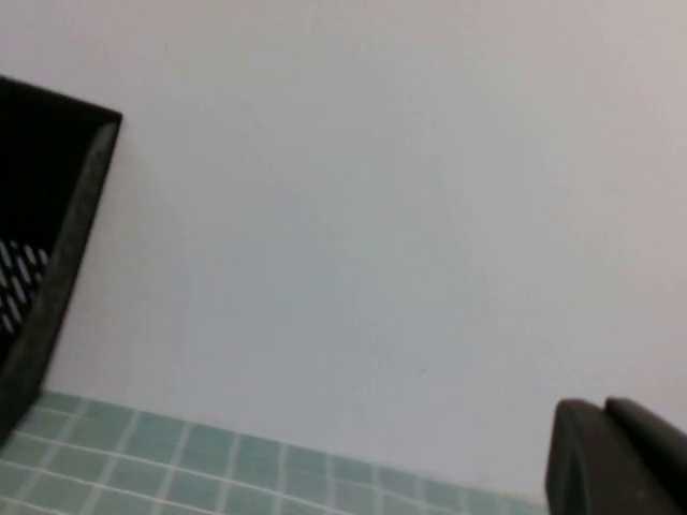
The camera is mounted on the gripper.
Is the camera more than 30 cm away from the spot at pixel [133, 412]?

yes

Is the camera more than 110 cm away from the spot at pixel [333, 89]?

no

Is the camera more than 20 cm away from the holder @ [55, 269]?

yes

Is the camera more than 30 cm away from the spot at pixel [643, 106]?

yes

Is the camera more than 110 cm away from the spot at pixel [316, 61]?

no

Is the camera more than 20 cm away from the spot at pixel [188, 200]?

yes

